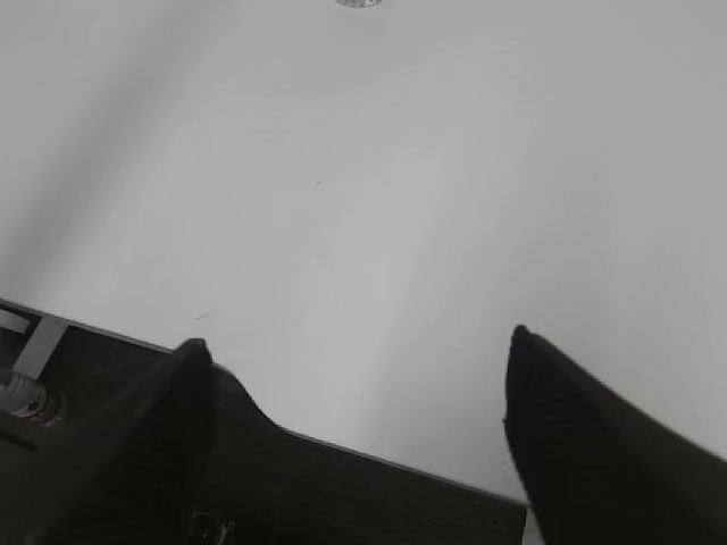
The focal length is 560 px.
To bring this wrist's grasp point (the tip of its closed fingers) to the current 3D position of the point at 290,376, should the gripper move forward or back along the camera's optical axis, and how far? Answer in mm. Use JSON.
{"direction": "forward", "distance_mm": 208}

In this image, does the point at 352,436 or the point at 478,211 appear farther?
the point at 478,211

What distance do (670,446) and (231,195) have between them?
35.4 centimetres

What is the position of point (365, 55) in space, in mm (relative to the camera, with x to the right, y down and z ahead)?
(-1, -160, 455)

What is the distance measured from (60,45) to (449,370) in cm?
43.0

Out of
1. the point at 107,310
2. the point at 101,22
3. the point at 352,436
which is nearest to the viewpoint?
the point at 352,436

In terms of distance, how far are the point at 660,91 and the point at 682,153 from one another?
5.8 cm

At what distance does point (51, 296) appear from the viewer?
0.368 m

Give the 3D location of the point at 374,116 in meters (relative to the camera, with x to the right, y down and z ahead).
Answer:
(0.006, -0.103, 0.422)

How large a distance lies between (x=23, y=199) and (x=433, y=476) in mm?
344

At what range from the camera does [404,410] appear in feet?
1.035

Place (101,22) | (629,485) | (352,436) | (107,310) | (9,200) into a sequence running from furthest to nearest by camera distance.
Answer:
(101,22) → (9,200) → (107,310) → (352,436) → (629,485)

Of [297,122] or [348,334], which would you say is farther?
[297,122]

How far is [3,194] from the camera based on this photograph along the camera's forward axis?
411 millimetres

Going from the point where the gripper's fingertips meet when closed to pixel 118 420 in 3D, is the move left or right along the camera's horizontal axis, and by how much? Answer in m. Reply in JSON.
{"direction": "left", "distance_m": 0.037}

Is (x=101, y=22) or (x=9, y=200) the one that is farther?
(x=101, y=22)

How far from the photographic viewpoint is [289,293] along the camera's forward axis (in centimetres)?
35.6

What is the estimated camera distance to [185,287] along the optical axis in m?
0.363

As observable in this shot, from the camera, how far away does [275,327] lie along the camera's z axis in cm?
34.5

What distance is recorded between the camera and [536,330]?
0.332 m

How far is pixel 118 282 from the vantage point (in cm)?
36.9

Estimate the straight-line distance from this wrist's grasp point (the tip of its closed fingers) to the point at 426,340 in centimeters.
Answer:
21.8

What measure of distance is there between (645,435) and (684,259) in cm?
31.1

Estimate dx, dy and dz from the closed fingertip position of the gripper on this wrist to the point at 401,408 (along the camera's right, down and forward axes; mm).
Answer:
(21, 63, 195)

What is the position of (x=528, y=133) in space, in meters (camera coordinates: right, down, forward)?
(0.117, -0.086, 0.404)

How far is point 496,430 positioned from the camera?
30.6cm

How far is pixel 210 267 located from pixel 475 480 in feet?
0.682
